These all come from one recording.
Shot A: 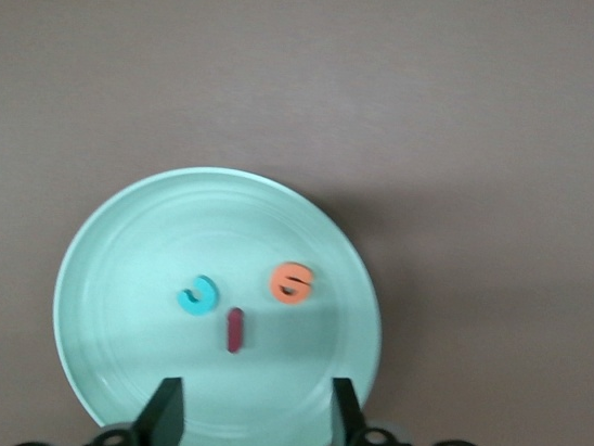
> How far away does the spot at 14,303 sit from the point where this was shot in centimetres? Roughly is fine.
27
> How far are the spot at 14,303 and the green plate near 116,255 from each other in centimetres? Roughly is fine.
9
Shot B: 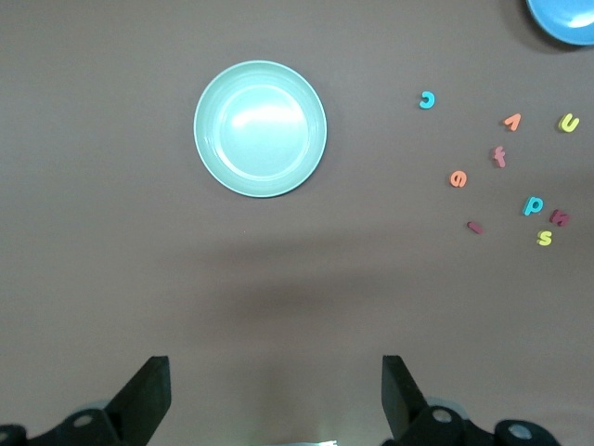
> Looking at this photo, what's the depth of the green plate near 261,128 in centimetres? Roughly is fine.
55
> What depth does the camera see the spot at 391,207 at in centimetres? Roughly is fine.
59
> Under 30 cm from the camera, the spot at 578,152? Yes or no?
no
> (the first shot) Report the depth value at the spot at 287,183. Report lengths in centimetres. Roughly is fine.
25
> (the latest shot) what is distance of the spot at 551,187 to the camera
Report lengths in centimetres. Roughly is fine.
58
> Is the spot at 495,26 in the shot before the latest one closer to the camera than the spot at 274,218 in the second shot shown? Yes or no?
yes
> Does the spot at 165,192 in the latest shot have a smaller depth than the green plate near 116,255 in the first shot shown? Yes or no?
no
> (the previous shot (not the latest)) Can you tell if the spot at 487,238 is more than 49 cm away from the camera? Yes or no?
no
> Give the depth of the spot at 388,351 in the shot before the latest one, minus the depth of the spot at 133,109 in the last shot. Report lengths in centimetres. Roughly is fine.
-28
